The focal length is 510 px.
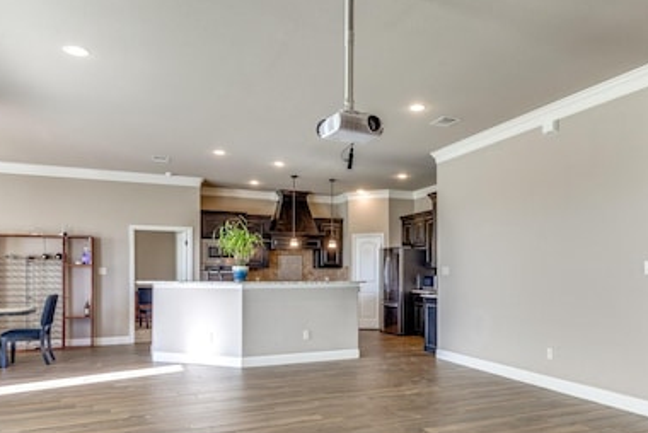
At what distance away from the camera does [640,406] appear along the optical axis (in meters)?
3.95

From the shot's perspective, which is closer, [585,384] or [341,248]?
[585,384]

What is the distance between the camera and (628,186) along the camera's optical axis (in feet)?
14.2

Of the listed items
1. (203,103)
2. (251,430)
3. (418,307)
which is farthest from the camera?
(418,307)

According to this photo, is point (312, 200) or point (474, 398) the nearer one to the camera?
point (474, 398)

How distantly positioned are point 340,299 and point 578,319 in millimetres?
3239

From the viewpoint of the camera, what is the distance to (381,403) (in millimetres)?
4462

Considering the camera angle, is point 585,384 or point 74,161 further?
point 74,161

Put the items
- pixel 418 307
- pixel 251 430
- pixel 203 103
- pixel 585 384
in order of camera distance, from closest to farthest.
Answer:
pixel 251 430 → pixel 585 384 → pixel 203 103 → pixel 418 307

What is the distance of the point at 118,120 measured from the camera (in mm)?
5922

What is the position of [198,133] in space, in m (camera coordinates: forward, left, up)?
(6.45, 1.50, 0.97)

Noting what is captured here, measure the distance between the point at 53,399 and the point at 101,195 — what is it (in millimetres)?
4634

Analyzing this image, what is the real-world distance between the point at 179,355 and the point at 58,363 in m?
1.55

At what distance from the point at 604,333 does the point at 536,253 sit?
1.14 meters

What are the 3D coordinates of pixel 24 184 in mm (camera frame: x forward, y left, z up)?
(8400, 4670, 443)

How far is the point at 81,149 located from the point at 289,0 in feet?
16.5

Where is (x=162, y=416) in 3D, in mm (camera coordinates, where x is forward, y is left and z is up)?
(4134, 1328, -1673)

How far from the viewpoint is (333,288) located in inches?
276

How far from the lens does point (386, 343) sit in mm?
8445

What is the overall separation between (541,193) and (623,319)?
159 centimetres

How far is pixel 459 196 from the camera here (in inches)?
262

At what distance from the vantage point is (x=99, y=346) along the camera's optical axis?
8.38 metres

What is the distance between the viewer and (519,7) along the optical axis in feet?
11.0
